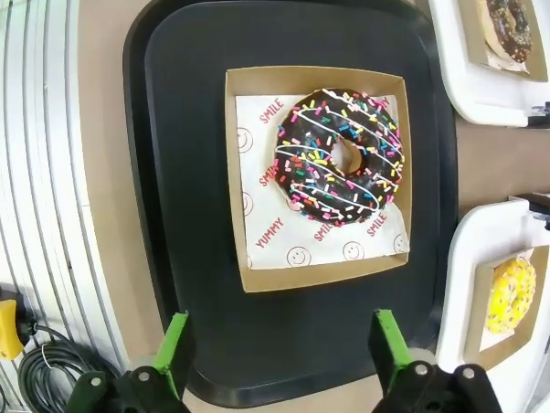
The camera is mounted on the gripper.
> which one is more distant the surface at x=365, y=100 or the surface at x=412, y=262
The surface at x=412, y=262
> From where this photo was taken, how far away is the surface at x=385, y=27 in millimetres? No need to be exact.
224 mm
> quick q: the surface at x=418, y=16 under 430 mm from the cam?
Yes
